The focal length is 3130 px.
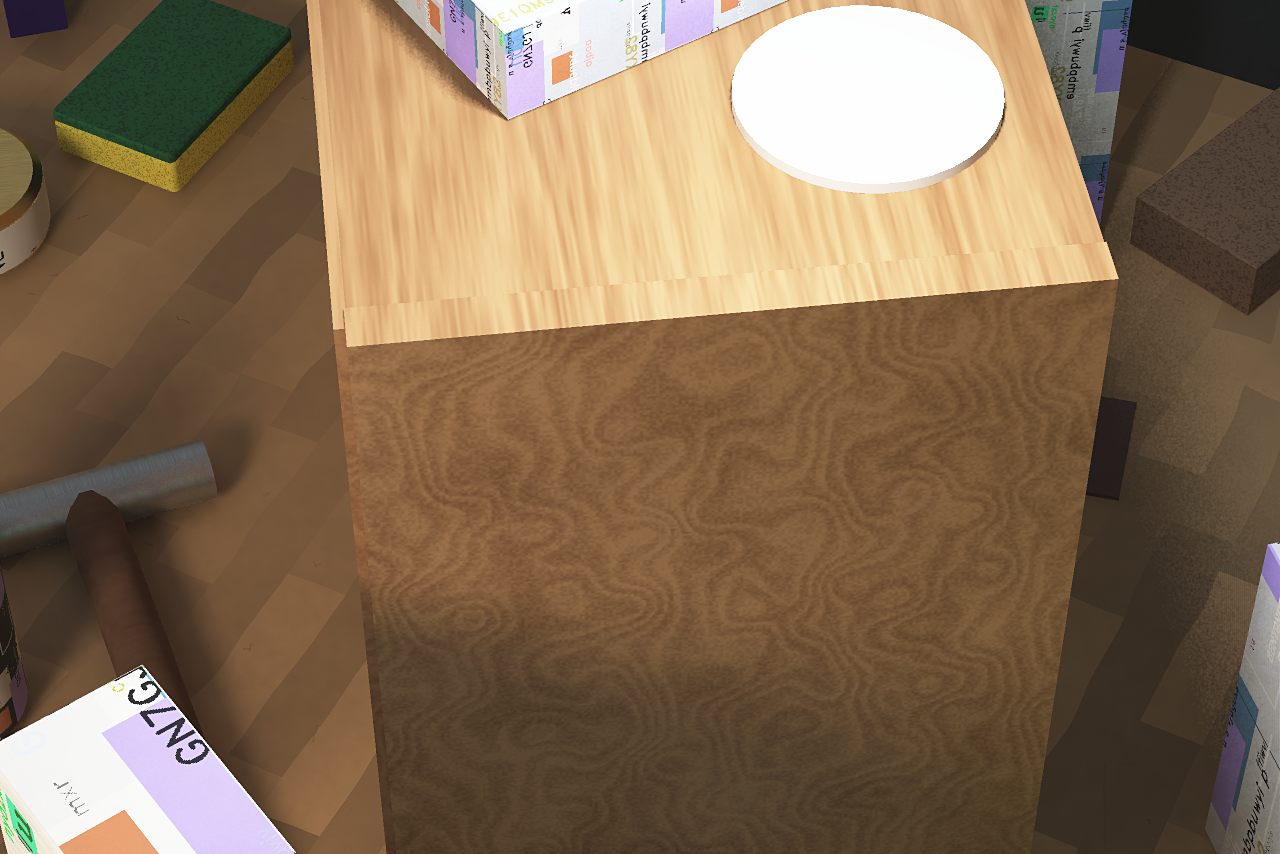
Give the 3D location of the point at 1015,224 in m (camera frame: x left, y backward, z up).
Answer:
(-0.113, -0.944, 0.061)

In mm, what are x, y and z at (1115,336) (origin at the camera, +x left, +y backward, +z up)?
(-219, -1445, 42)

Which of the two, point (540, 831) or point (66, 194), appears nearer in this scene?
point (540, 831)

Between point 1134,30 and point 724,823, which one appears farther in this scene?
point 1134,30

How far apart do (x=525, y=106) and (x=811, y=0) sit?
107mm

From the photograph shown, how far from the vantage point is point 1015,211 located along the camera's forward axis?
948mm

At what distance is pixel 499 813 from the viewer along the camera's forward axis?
3.546 feet

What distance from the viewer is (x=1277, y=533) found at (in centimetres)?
136.2

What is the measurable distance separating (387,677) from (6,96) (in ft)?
2.096

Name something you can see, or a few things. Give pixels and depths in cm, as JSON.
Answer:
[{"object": "coaster", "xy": [867, 99], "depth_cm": 97.8}]

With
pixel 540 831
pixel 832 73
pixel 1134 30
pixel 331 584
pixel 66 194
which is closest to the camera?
pixel 832 73

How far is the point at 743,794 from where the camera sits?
109.1 cm

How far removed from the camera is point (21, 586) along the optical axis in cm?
134.1

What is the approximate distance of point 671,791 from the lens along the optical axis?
3.557ft

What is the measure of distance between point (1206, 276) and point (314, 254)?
41.9 centimetres

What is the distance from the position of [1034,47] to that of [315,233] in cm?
56.7

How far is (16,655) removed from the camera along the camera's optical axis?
4.164ft

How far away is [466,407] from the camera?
0.933 metres
